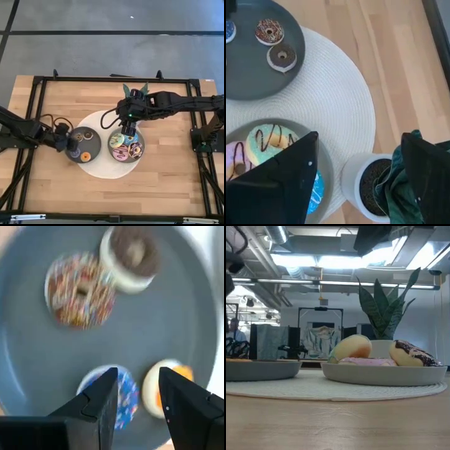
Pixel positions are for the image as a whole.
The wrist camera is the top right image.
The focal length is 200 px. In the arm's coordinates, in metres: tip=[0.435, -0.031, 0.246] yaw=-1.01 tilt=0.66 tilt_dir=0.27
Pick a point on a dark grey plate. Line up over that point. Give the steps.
Dark grey plate: pixel (241, 78)
Spot straight below the gripper: (316, 159)
Offset right in the image ≈ -0.132 m
Offset up in the image ≈ 0.130 m
Image right, in the arm's axes = (cos(yaw), sin(yaw)) = (cos(-1.01), sin(-1.01)) = (0.532, -0.847)
Image up, in the arm's axes = (-sin(yaw), cos(yaw)) = (0.847, 0.532)
Move = offset right × image right + offset up × image up = -0.132 × (0.532, -0.847) + 0.130 × (0.847, 0.532) = (0.040, 0.181) m
Goal = tip + move = (0.435, -0.031) + (0.040, 0.181) = (0.475, 0.150) m
Distance to move = √(0.040² + 0.181²) = 0.185 m
Lined up before moving (within 0.02 m)? 0.185 ≥ 0.02, so no
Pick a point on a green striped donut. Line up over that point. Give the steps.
Green striped donut: pixel (269, 140)
Spot straight below the gripper: (316, 159)
Offset right in the image ≈ -0.073 m
Offset up in the image ≈ 0.025 m
Image right, in the arm's axes = (cos(yaw), sin(yaw)) = (cos(-1.01), sin(-1.01)) = (0.532, -0.847)
Image up, in the arm's axes = (-sin(yaw), cos(yaw)) = (0.847, 0.532)
Move = offset right × image right + offset up × image up = -0.073 × (0.532, -0.847) + 0.025 × (0.847, 0.532) = (-0.018, 0.075) m
Goal = tip + move = (0.435, -0.031) + (-0.018, 0.075) = (0.417, 0.044) m
Distance to move = √((-0.018)² + 0.075²) = 0.077 m
Lined up before moving (within 0.02 m)? 0.077 ≥ 0.02, so no
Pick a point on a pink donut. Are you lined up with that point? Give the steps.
Pink donut: pixel (232, 163)
Spot straight below the gripper: (316, 159)
Offset right in the image ≈ -0.120 m
Offset up in the image ≈ -0.007 m
Image right, in the arm's axes = (cos(yaw), sin(yaw)) = (cos(-1.01), sin(-1.01)) = (0.532, -0.847)
Image up, in the arm's axes = (-sin(yaw), cos(yaw)) = (0.847, 0.532)
Move = offset right × image right + offset up × image up = -0.120 × (0.532, -0.847) + (-0.007) × (0.847, 0.532) = (-0.070, 0.098) m
Goal = tip + move = (0.435, -0.031) + (-0.070, 0.098) = (0.365, 0.067) m
Distance to move = √((-0.070)² + 0.098²) = 0.120 m
Lined up (within 0.02 m)? 0.120 ≥ 0.02, so no
